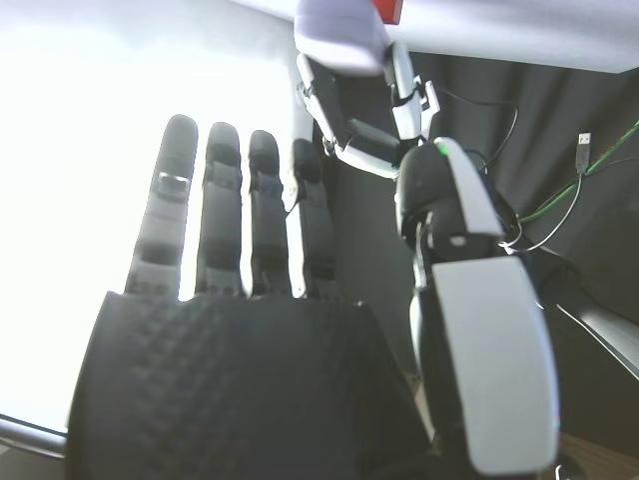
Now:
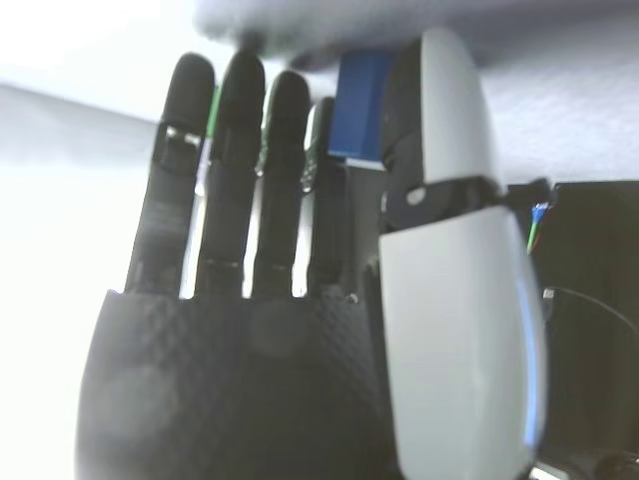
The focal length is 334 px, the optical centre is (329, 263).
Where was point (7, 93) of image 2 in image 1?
out of view
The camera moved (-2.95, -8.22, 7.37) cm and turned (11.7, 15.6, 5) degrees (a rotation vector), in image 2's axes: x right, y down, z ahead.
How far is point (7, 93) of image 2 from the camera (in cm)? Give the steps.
Same point in image 1: out of view, so can't triangulate
Depth by eye ≈ 32.3 cm
